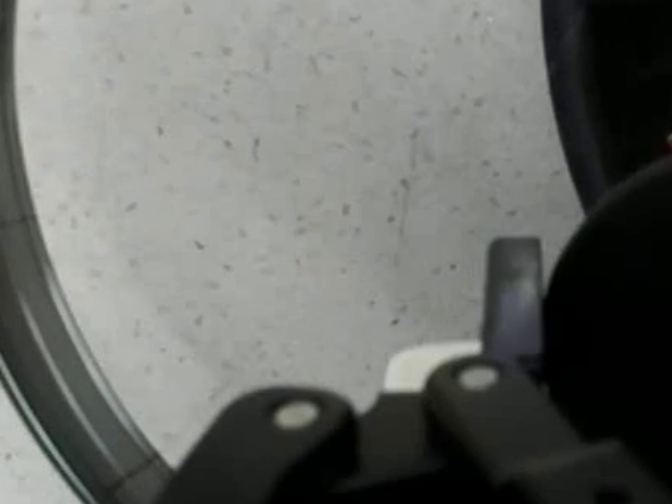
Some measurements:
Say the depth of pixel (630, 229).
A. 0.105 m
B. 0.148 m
B
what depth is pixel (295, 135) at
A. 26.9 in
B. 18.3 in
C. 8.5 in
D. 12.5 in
D
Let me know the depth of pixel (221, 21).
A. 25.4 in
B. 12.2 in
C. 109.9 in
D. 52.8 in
B
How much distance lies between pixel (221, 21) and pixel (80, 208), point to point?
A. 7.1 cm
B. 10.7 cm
A
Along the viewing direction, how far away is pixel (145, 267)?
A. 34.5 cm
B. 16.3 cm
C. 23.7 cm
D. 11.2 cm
A
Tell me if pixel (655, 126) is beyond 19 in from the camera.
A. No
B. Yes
A
